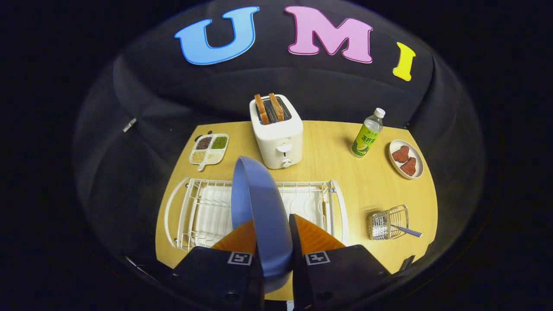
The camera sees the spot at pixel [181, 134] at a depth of 724 mm.
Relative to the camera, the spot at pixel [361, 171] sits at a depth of 428 mm.
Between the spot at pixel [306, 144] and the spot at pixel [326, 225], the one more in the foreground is the spot at pixel [326, 225].
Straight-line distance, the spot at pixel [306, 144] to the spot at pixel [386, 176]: 338 mm.
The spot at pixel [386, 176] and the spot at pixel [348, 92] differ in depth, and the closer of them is the spot at pixel [386, 176].
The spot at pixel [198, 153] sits 503 mm from the camera.
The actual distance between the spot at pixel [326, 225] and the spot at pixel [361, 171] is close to 241 mm.
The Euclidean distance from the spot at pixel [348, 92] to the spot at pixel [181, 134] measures 962 mm.
